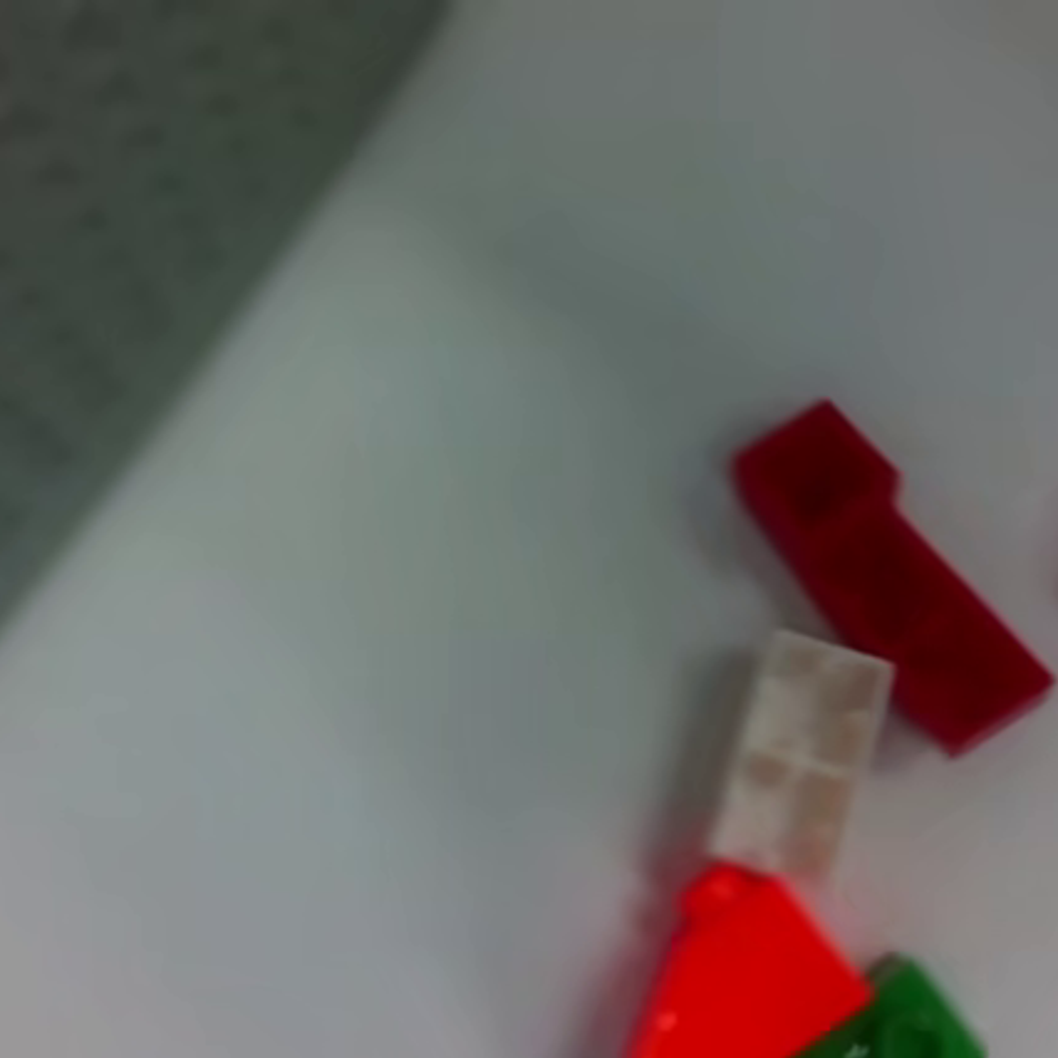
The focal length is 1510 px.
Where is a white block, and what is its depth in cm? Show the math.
Pixel: (818, 695)
Endpoints: (764, 871), (836, 647)
Size in the image = √((836 - 764)² + (871 - 647)²) = 235 px
Actual size ≈ 3.2 cm
Distance = focal length · actual size / size in the image = 1510 · 3.2 / 235 = 20.6 cm
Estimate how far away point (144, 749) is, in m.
0.221
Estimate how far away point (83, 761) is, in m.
0.221
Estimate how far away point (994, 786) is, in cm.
21.1
